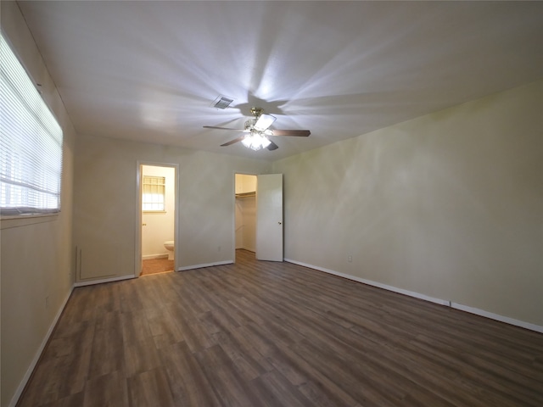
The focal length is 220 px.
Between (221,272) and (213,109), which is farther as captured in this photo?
(221,272)

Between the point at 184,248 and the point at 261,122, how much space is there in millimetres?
3163

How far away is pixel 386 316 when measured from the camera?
2.56 metres

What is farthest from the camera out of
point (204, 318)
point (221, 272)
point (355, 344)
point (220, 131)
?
point (221, 272)

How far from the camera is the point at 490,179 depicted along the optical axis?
250 cm

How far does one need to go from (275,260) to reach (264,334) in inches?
122

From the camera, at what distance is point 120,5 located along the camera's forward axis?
4.54 ft

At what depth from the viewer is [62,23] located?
4.94ft

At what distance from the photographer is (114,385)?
1.58m

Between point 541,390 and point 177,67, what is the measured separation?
145 inches

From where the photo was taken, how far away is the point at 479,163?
2.58 metres

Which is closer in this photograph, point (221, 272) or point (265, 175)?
point (221, 272)

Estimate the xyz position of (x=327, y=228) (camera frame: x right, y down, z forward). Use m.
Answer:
(1.09, 0.49, 4.37)

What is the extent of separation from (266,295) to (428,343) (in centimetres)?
189

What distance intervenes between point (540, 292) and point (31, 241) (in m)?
4.56

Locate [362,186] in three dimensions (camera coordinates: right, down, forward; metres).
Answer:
(1.54, -0.28, 3.75)

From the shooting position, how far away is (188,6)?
1.40 m

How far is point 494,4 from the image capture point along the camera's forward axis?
4.60 feet

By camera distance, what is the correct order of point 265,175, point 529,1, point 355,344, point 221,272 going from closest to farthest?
point 529,1
point 355,344
point 221,272
point 265,175

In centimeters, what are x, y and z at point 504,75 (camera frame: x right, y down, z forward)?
(223, -122, 214)

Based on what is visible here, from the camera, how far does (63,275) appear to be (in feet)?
9.19

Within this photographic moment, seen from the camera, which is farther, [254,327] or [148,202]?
[148,202]

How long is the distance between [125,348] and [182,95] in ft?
8.31
